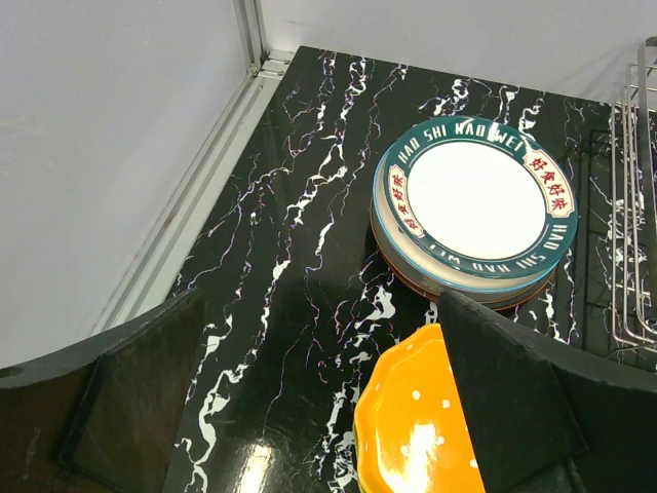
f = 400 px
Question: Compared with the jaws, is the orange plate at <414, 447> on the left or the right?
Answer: right

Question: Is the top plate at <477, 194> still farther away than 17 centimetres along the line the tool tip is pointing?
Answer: yes

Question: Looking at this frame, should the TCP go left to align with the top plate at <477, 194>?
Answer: no

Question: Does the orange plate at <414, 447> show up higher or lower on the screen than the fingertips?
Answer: lower

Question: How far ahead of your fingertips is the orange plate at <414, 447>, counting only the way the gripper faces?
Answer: 0.01 metres

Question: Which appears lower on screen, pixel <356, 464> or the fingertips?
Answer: pixel <356, 464>

